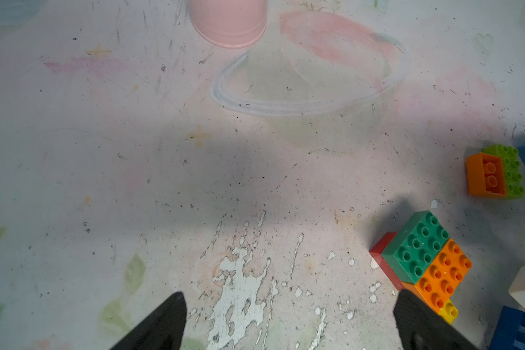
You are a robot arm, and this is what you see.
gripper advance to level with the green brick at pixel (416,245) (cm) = 9.1
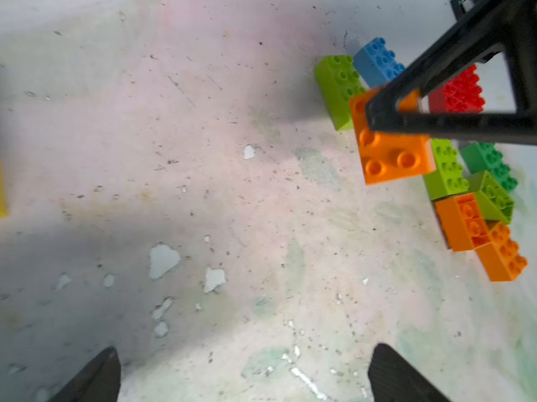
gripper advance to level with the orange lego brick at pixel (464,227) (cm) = 15.2
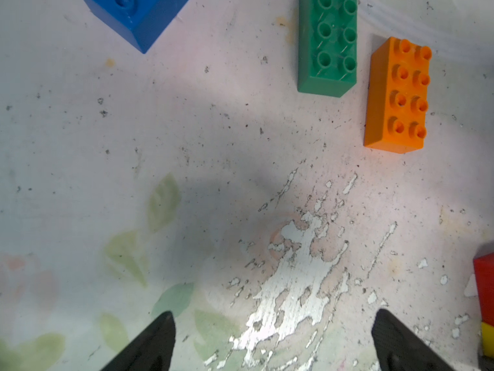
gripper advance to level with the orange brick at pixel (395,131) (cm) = 7.4
